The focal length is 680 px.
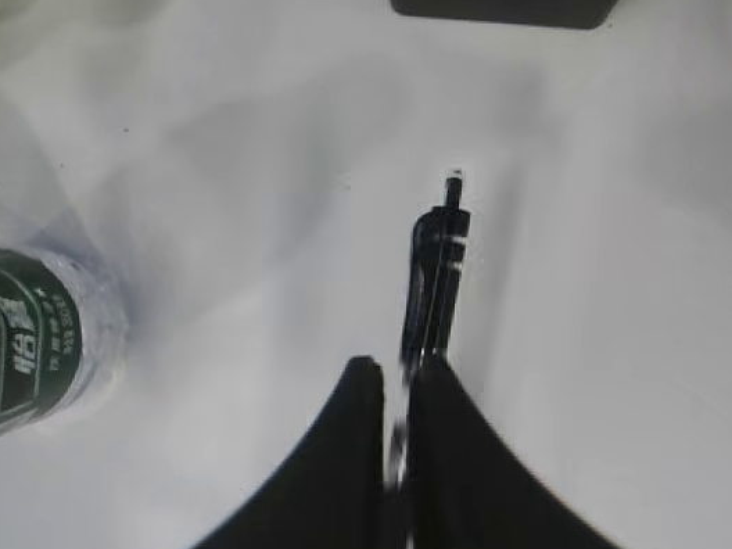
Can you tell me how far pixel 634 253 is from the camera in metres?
0.232

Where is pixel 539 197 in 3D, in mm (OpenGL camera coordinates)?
(61, 27, -235)

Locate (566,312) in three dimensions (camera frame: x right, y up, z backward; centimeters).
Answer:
(7.0, -1.3, -23.7)

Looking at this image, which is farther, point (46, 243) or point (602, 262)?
point (46, 243)

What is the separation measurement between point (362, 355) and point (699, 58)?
0.155 m

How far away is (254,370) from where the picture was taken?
0.834 ft

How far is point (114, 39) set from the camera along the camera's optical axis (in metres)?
0.252

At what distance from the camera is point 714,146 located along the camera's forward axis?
22.5 cm

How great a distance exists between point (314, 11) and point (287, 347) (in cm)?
12.1

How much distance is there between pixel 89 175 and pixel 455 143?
0.136 m

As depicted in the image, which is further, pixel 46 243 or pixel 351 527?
pixel 46 243

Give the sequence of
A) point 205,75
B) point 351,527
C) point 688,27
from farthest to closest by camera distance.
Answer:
point 205,75, point 688,27, point 351,527

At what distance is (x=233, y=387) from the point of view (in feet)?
0.839

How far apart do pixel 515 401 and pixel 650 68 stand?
12.5 cm

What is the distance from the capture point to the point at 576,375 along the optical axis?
238 millimetres

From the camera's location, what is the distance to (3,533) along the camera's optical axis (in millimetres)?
273

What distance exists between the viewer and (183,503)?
0.262m
